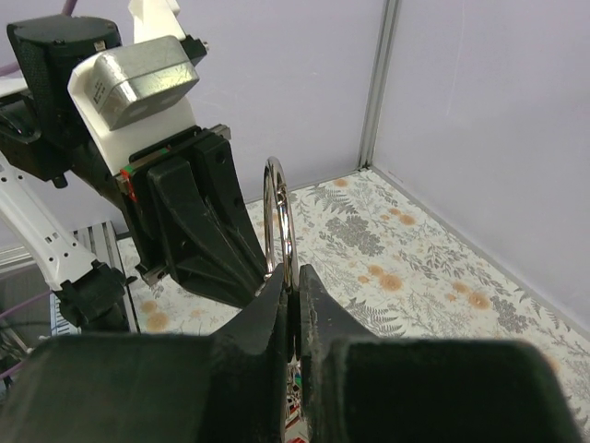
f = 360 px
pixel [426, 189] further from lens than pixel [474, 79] Yes.
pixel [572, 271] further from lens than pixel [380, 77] No.
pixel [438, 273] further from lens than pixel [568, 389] Yes.
